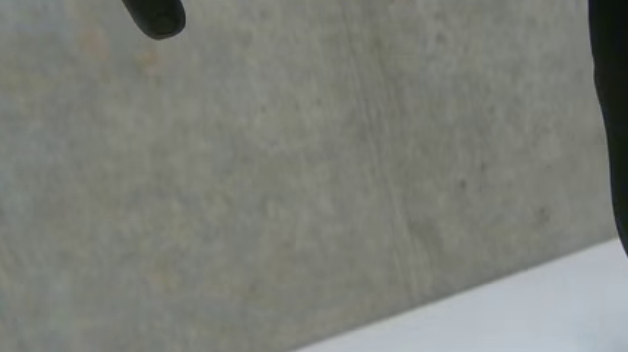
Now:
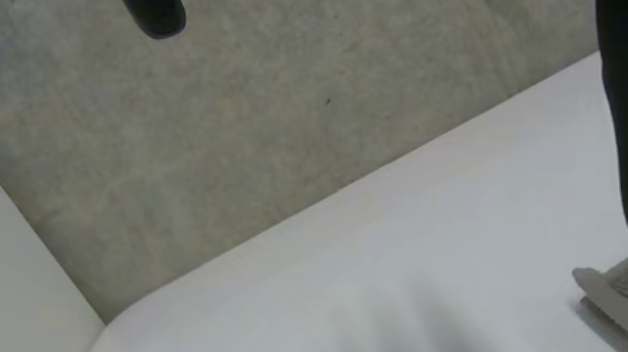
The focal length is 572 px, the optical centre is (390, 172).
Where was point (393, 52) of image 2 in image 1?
[320, 255]
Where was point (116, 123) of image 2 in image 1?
[46, 277]
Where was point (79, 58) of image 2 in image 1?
[27, 213]
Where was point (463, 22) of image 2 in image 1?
[386, 240]
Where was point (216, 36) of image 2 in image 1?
[164, 216]
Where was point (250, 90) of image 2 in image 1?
[182, 267]
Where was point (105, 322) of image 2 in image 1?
out of view
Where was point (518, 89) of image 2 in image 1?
[422, 303]
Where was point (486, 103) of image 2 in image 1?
[392, 311]
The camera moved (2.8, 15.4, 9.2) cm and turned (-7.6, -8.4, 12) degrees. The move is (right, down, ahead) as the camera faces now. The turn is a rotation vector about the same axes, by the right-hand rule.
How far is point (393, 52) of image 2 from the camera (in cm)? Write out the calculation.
Same point in image 1: (320, 255)
Lens distortion: small
Corrected for the turn = (320, 255) rotated by (7.6, 8.4, -12) degrees = (415, 183)
Parallax in y = 183 − 52 = 131 px
Pixels from centre = 183 − 172 = 11 px
Depth = (focal length × move down − pixels from centre × move ahead) ÷ parallax = (572 × 15.4 − 11 × 9.2) ÷ 131 = (8808.8 − 101.2) ÷ 131 = 8707.6 ÷ 131 = 66.5 cm
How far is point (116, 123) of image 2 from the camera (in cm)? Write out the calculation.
Same point in image 1: (46, 277)
Lens distortion: small
Corrected for the turn = (46, 277) rotated by (7.6, 8.4, -12) degrees = (175, 250)
Parallax in y = 250 − 123 = 127 px
Pixels from centre = 250 − 172 = 78 px
Depth = (focal length × move down − pixels from centre × move ahead) ÷ parallax = (572 × 15.4 − 78 × 9.2) ÷ 127 = (8808.8 − 717.6) ÷ 127 = 8091.2 ÷ 127 = 63.7 cm
